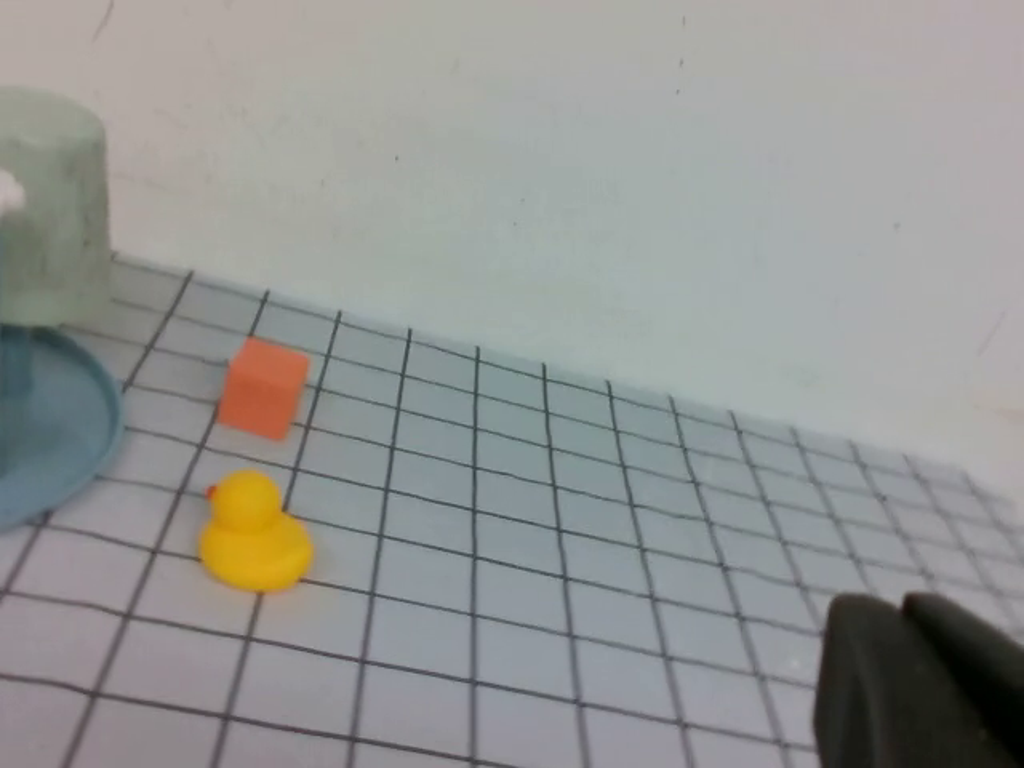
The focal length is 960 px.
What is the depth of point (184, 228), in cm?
64.9
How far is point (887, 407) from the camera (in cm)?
75.6
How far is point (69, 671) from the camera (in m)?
0.374
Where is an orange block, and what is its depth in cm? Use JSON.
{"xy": [263, 384], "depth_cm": 52.5}
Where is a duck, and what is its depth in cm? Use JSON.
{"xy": [255, 535], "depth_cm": 43.6}
